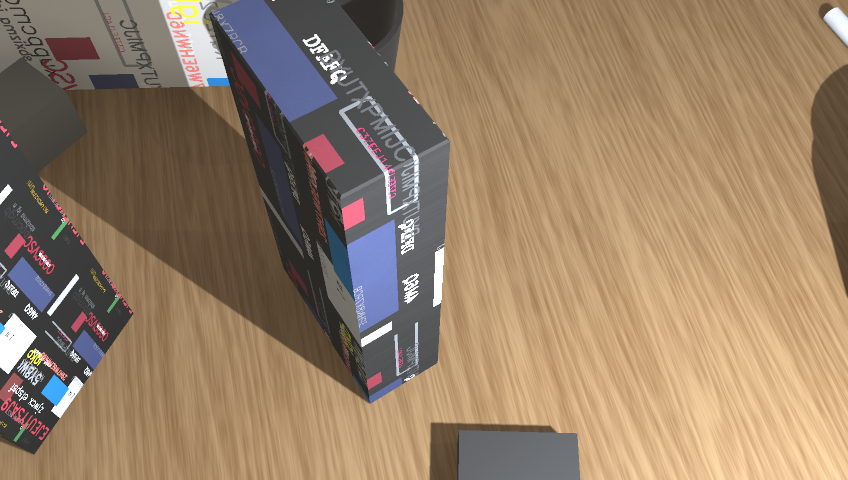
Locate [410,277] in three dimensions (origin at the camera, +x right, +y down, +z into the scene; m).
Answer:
(-0.005, 0.014, 0.318)

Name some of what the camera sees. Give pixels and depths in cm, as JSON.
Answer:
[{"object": "cube", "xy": [37, 114], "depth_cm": 44.4}]

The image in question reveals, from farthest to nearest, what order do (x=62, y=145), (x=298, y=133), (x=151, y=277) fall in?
(x=62, y=145), (x=151, y=277), (x=298, y=133)

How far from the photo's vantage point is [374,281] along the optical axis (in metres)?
0.30

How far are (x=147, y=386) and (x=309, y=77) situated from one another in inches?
8.22

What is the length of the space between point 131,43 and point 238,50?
220 mm

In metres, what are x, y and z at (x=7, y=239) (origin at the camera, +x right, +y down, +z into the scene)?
(-0.154, 0.000, 0.317)

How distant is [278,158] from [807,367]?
0.28 metres

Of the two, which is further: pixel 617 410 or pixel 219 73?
pixel 219 73

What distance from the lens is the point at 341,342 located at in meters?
0.39

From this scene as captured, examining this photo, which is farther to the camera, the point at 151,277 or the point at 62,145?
the point at 62,145

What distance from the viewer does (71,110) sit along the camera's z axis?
18.18 inches

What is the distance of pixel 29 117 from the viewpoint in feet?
1.45

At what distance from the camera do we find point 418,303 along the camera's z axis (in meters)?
0.34

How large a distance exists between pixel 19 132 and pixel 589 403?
317 mm

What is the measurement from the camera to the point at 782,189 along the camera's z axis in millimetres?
466

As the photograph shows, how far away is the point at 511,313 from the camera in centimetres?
42.9

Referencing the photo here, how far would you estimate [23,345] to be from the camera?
0.35 m
